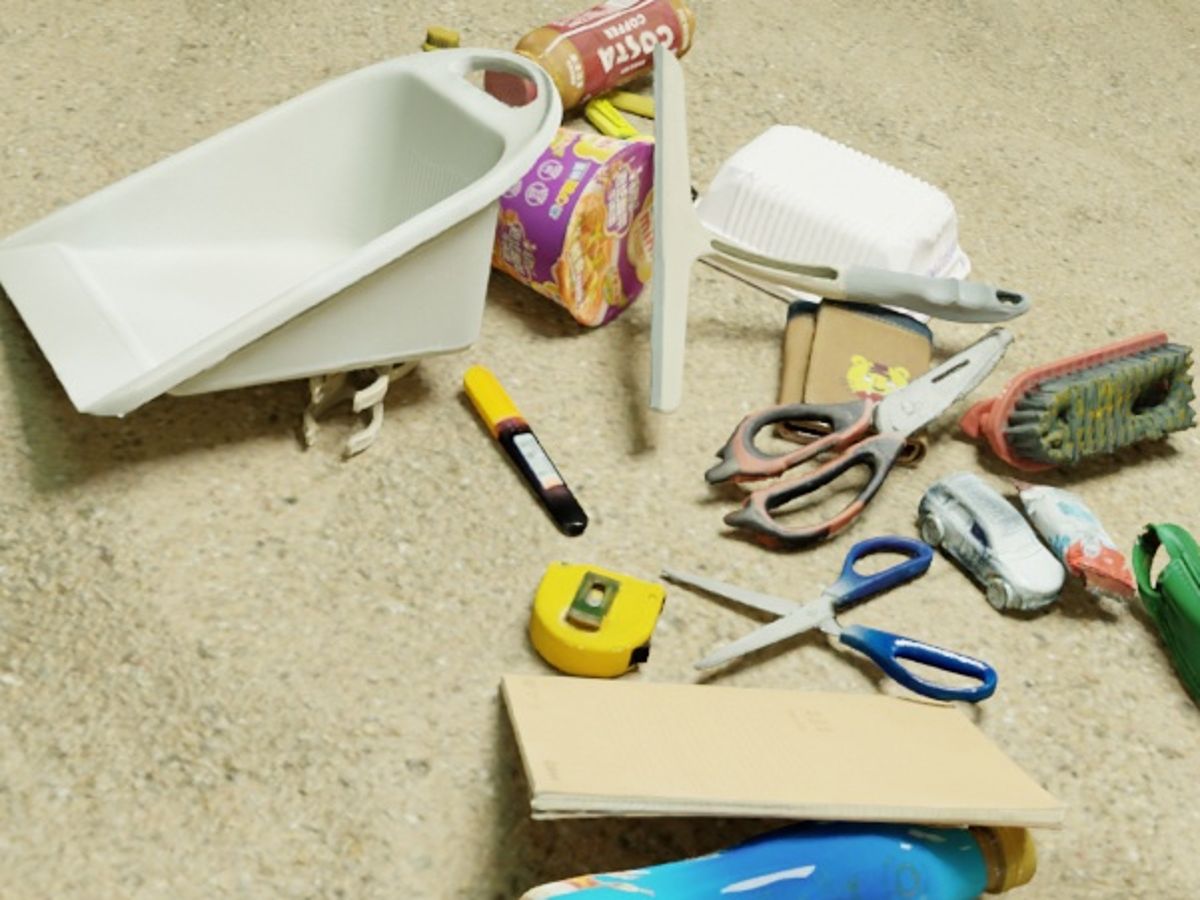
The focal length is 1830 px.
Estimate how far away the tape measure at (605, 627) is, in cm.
84.1
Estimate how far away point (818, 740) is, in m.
0.762
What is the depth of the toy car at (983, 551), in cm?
95.9
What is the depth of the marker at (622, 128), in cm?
123.0
